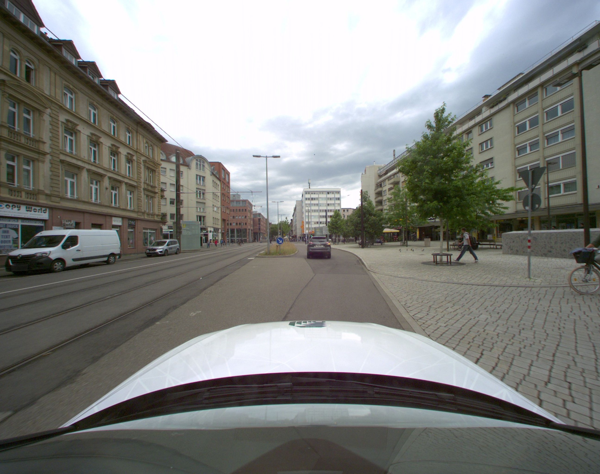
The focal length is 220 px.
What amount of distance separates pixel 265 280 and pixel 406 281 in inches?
191

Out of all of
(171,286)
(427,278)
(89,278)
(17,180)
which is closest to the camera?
(171,286)

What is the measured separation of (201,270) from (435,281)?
33.1ft

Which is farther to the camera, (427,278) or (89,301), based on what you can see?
(427,278)

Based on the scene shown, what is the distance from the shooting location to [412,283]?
23.6 feet

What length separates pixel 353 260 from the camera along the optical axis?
15.4m

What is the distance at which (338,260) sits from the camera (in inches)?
600

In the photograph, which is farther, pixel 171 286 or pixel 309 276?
pixel 309 276

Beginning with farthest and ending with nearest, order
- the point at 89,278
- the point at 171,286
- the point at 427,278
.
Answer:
the point at 89,278 → the point at 427,278 → the point at 171,286

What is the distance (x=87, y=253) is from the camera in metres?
14.1

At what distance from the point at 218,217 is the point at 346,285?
56.1m

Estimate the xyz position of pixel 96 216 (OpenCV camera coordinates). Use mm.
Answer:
(-18931, -1749, 20468)

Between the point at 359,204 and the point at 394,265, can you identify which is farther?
the point at 359,204

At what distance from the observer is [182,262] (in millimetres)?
15526

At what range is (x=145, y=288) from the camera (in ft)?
23.0

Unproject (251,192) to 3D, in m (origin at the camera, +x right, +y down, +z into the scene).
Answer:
(-6.77, -5.52, 28.93)

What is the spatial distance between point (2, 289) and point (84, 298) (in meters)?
4.56

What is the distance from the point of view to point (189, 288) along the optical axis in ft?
22.3

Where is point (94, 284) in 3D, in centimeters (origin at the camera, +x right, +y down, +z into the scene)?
(-751, 170, 802)

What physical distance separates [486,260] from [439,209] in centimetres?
428

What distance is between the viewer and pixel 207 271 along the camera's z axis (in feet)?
34.9

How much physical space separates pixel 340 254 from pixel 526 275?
14292 millimetres

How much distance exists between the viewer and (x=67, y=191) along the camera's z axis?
1820 centimetres
